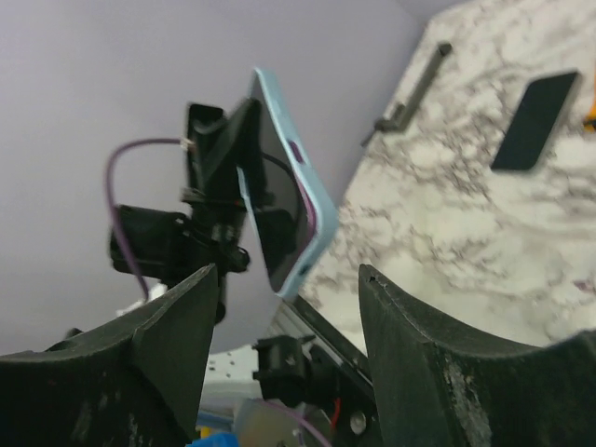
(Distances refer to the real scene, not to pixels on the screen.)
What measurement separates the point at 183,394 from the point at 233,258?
0.277 metres

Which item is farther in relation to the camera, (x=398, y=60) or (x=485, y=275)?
(x=398, y=60)

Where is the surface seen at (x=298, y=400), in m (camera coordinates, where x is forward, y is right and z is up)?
(0.535, -0.004, -0.257)

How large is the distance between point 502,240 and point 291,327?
0.475m

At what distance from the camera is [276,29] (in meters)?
0.743

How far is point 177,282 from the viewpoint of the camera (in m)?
0.383

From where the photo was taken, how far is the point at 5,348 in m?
0.649

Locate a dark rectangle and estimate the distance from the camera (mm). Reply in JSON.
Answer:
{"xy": [535, 110], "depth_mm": 488}

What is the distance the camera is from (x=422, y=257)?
21.92 inches

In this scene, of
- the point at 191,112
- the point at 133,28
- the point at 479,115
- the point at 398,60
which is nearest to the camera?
the point at 191,112

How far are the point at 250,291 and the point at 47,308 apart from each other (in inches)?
15.25

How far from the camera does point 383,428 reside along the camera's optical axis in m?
0.101

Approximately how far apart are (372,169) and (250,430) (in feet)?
1.969

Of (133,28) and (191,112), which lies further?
(133,28)

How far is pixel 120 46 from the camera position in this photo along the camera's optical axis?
0.641m

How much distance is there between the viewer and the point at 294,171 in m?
0.193

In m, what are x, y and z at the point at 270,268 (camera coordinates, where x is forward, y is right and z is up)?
(0.232, -0.019, -0.027)

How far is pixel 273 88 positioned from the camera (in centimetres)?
23.4
